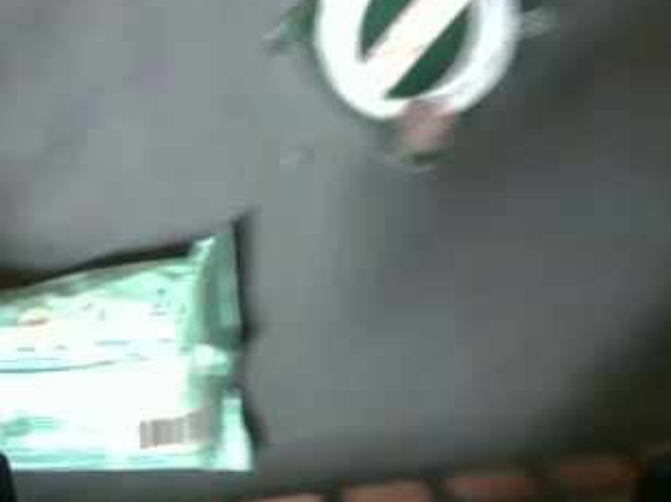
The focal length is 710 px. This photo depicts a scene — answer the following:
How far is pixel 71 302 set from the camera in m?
0.22

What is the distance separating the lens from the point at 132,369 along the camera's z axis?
0.22m

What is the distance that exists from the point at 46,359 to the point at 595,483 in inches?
7.90

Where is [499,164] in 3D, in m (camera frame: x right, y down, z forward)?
(0.059, -0.031, 0.260)

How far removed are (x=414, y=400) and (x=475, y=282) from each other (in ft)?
0.16

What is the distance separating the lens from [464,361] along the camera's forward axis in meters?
0.27

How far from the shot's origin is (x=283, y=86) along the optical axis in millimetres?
243

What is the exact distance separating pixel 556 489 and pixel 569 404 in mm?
33

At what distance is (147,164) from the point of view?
0.24 m

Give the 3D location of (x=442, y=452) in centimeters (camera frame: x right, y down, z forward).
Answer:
(4.1, 7.8, 27.4)

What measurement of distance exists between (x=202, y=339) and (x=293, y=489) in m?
0.07

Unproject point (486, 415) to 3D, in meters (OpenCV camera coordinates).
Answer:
(0.058, 0.063, 0.275)

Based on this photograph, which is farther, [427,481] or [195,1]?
[427,481]

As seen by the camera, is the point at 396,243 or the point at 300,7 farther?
the point at 396,243

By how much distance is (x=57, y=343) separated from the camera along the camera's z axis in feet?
0.72

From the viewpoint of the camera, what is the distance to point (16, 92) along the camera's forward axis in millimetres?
231

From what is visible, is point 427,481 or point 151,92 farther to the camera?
point 427,481

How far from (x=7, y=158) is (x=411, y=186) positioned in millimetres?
139

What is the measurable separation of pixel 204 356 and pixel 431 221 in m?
0.09

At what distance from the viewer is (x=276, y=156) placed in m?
0.25

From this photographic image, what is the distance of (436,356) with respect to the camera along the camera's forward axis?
0.880 ft
